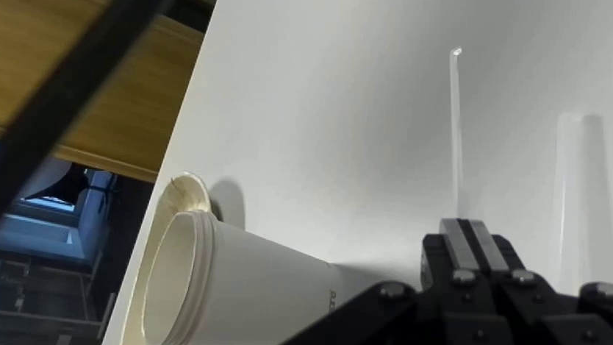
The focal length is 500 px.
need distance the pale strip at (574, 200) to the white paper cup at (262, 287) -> 6 inches
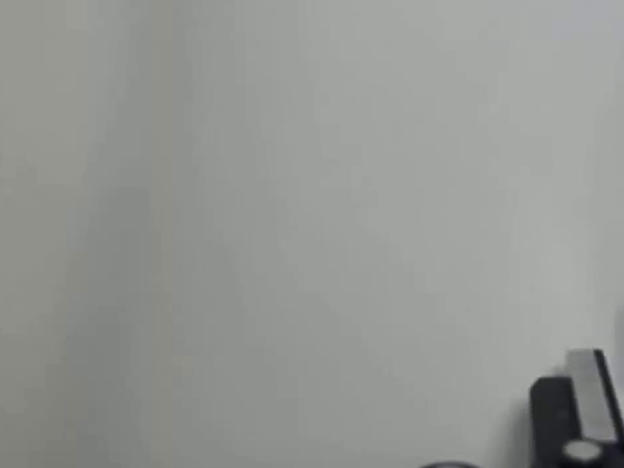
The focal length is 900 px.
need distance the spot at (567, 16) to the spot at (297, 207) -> 2 inches
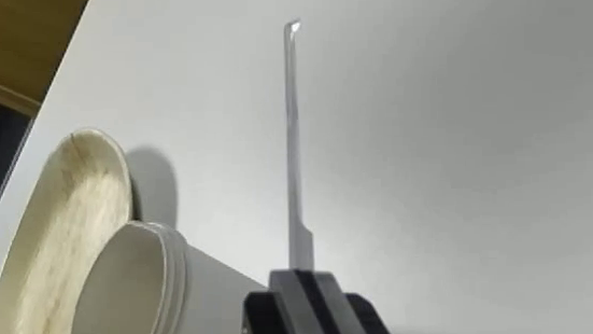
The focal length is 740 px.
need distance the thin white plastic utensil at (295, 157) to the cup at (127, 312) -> 5 inches
